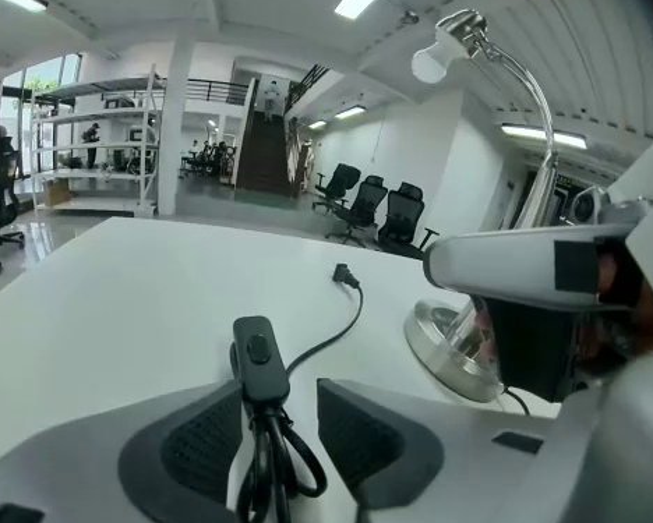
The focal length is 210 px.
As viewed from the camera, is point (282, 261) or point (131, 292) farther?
point (282, 261)

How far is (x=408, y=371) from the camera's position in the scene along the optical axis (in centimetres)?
19.2

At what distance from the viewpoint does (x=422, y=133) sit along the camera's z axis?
10.398ft

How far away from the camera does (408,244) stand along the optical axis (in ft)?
8.71

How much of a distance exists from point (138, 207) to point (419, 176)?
3.92 m

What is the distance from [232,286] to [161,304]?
3.33 inches

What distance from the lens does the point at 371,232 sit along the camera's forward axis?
3846mm

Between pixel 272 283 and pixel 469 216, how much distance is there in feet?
9.72

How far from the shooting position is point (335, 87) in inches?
132.31

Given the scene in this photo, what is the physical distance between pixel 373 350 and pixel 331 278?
0.467 ft

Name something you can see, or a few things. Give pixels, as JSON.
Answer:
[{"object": "black inline cord switch", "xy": [260, 350]}]

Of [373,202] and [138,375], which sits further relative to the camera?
[373,202]

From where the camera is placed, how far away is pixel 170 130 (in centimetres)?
203.4

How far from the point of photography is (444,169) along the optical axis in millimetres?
2816

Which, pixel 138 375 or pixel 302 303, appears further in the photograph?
pixel 302 303

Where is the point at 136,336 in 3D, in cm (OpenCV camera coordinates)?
(-15.6, 6.2, 12.3)

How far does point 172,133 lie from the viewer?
205.7 centimetres

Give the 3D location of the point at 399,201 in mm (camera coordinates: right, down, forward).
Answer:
(913, -740, 2597)
